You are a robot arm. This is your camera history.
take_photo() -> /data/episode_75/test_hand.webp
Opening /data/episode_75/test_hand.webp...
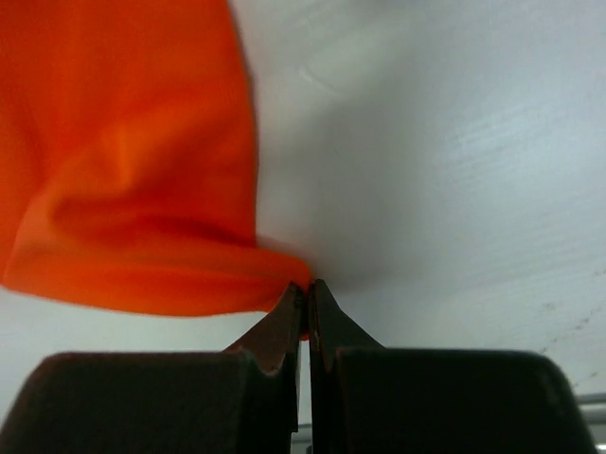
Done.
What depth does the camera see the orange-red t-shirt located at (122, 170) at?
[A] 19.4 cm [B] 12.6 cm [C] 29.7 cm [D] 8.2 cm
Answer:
B
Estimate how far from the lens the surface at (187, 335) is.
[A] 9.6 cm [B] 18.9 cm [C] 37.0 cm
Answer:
B
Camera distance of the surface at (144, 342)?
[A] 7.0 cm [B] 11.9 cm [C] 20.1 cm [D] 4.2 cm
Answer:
C
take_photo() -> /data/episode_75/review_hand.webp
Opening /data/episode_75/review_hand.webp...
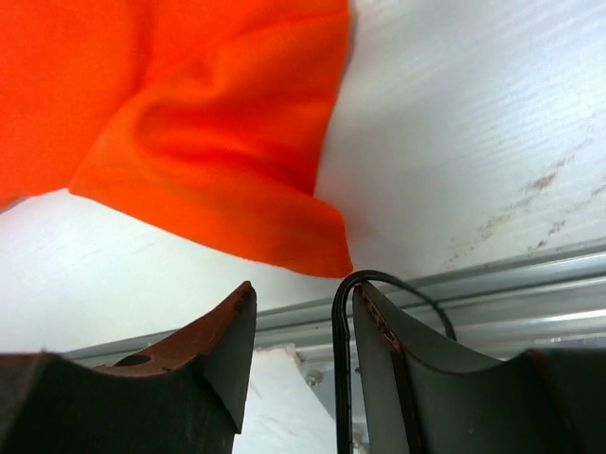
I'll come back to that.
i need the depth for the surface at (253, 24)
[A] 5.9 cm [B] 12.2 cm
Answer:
B
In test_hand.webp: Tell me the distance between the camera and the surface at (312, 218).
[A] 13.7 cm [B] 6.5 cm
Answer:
A
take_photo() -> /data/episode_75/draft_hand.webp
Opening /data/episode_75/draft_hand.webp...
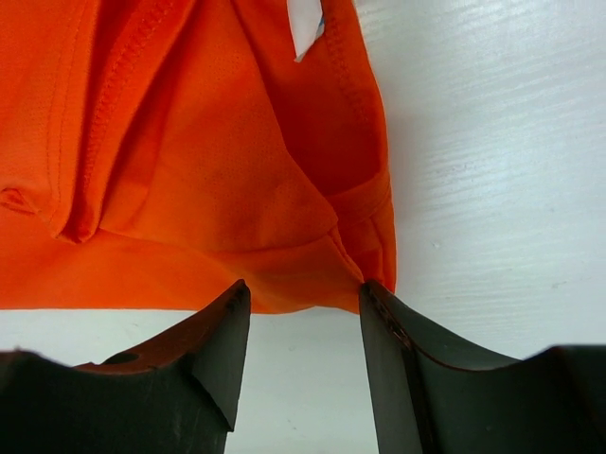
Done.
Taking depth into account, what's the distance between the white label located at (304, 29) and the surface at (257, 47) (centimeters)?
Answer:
1.8 cm.
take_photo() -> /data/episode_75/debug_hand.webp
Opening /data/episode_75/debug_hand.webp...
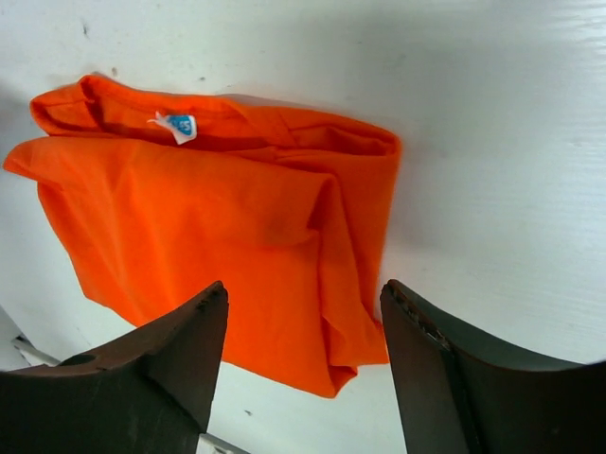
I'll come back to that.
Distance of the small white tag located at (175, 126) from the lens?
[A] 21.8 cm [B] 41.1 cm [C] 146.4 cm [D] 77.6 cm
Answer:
A
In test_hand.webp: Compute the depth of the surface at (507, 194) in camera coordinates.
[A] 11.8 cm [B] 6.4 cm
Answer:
A
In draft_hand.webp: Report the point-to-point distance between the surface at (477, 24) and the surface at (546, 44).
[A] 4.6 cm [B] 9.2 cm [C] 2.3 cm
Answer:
C
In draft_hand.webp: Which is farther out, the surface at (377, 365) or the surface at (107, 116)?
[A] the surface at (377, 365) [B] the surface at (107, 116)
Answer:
B
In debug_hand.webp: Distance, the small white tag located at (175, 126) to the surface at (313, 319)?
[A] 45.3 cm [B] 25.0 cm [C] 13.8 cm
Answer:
C
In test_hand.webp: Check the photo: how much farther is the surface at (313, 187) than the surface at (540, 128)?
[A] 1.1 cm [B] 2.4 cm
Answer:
B
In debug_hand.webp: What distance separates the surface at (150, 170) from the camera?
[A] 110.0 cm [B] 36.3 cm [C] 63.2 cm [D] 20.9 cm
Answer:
D
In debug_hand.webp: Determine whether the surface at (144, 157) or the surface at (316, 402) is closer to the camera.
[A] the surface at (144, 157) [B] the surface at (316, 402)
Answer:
A
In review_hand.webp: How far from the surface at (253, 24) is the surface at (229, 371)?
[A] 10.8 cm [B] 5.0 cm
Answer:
A
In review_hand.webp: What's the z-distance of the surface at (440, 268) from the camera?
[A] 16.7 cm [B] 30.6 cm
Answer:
A
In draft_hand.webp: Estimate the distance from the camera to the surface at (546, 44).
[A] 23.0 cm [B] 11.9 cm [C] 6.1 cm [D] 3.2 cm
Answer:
B
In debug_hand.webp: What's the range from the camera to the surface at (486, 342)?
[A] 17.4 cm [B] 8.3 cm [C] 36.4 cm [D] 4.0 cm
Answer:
B
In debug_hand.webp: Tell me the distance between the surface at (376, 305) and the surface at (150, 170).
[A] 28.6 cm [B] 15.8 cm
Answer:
B
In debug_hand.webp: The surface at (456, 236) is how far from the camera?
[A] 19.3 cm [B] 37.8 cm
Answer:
A
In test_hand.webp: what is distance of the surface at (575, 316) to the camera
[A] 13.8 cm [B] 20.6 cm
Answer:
A
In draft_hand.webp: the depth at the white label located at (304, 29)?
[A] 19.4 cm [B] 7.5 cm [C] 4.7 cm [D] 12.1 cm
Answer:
D
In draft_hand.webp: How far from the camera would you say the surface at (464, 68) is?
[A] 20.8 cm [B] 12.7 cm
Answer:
B
